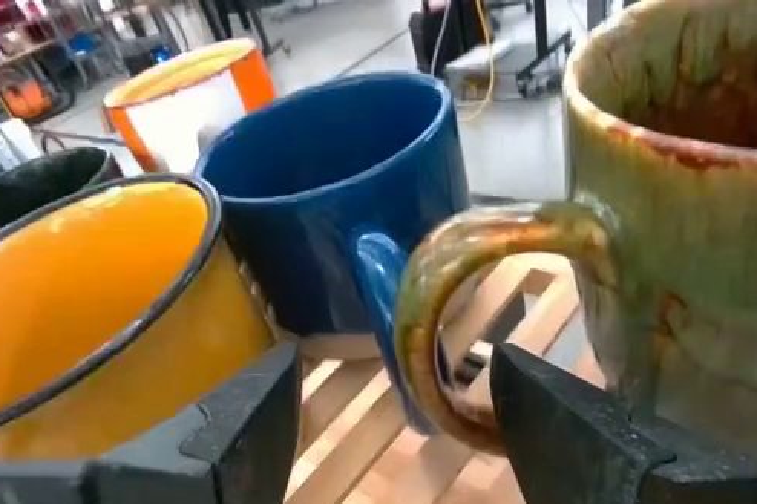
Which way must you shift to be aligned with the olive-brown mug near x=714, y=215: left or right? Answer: right
